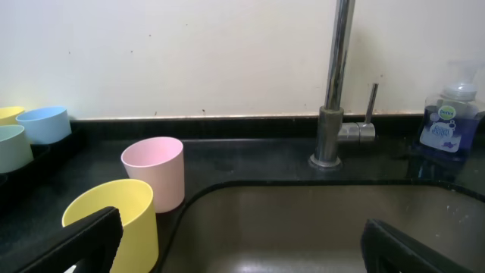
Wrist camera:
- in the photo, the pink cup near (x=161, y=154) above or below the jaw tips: above
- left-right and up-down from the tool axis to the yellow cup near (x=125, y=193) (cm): left: 12.7 / down: 10.0
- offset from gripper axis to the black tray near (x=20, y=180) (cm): left: 32.7 / down: 14.8
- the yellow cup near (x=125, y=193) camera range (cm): 26.4
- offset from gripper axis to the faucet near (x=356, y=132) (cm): right: 17.1 / down: 9.4
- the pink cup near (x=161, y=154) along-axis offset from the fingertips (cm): 21.7
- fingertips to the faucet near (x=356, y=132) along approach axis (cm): 27.2
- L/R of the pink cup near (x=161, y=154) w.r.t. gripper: left
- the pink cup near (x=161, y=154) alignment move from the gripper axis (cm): left: 11.4 / down: 10.3
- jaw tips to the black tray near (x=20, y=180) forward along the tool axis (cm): 21.2
